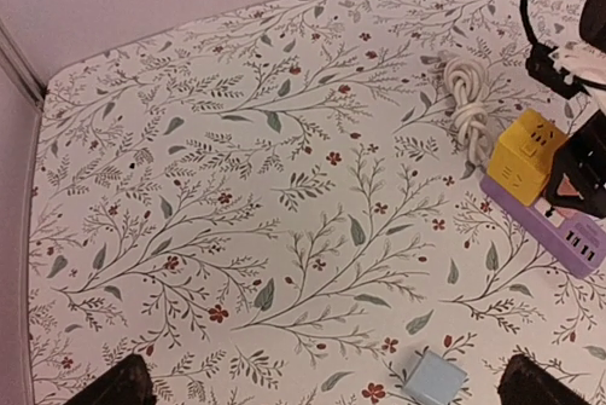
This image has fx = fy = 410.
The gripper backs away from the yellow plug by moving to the left.
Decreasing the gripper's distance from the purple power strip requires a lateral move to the right.
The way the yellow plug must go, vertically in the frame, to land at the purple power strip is down.
